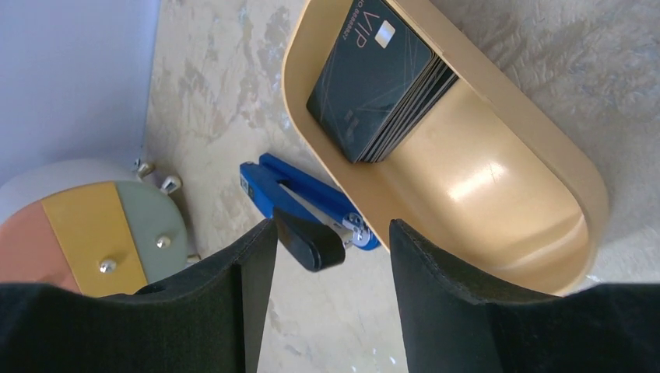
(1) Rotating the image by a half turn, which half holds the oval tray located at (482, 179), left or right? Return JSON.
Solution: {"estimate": "left"}
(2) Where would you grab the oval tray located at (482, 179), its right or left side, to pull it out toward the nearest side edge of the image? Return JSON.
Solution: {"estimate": "right"}
